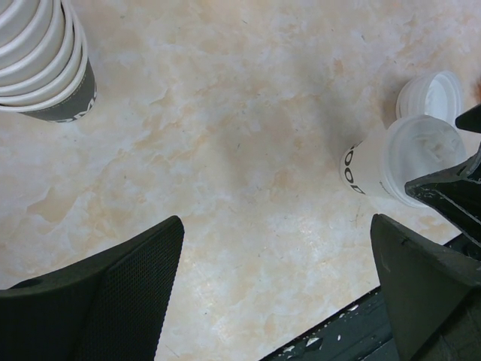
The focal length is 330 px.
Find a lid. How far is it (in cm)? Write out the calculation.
Location: (425, 150)
Endpoints: (389, 187), (445, 121)
Size in pixels = sqrt((445 - 389)^2 + (187 - 121)^2) = 87 px
Physical size: about 8.4 cm
Distance from the camera = focal length * physical size / size in pixels = 330 * 8.4 / 87 = 31.9 cm
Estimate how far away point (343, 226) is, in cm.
40.4
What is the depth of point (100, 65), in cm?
32.4
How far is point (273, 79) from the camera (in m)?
0.382
